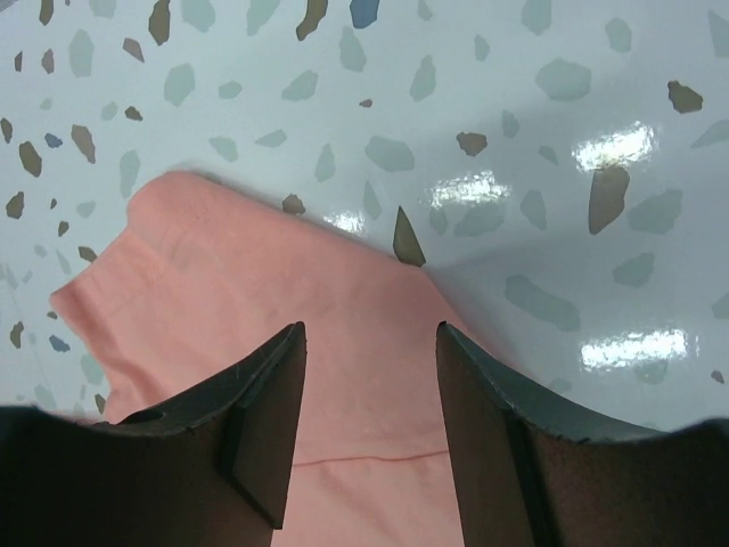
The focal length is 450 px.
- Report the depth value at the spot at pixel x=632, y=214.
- 15.4 cm
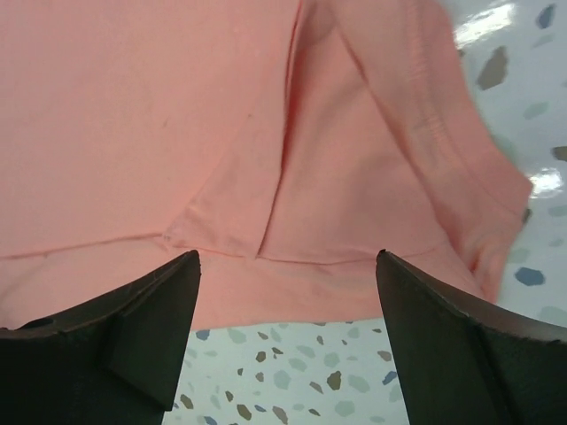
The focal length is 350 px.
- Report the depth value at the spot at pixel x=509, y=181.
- 20.3 cm
